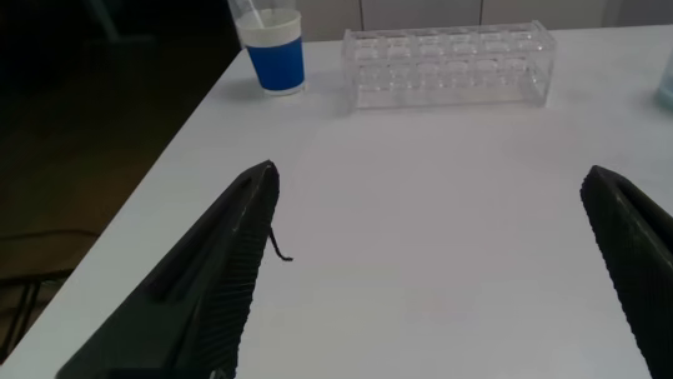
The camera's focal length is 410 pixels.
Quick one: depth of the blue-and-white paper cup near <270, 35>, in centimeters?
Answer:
Maybe 48 centimeters.
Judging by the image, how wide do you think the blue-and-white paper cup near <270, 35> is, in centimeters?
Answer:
About 6 centimeters across.
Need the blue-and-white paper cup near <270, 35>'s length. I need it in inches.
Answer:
Roughly 4 inches.
